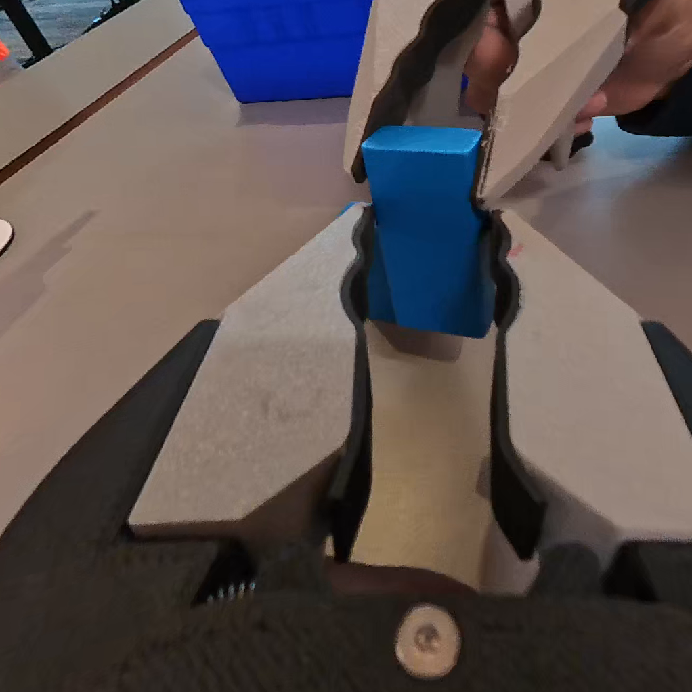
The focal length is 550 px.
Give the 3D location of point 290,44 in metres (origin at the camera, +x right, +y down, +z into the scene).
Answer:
(-0.038, -0.228, 0.387)

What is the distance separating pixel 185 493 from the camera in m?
0.074

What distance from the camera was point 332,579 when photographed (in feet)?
0.663

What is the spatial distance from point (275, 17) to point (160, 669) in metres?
0.412

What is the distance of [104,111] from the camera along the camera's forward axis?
50.1cm

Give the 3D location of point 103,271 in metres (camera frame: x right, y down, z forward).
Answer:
(-0.137, -0.050, 0.347)

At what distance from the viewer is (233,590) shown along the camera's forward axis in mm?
72

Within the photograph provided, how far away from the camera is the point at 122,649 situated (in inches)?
2.29

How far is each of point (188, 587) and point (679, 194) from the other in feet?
0.977

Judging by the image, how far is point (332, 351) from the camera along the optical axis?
0.091m

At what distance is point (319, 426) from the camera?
7.9 cm

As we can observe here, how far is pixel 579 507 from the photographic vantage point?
6.5 cm

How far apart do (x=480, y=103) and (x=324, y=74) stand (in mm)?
224

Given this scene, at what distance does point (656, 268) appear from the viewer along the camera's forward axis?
0.237m

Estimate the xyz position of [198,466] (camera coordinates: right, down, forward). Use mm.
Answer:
(-17, 14, 77)
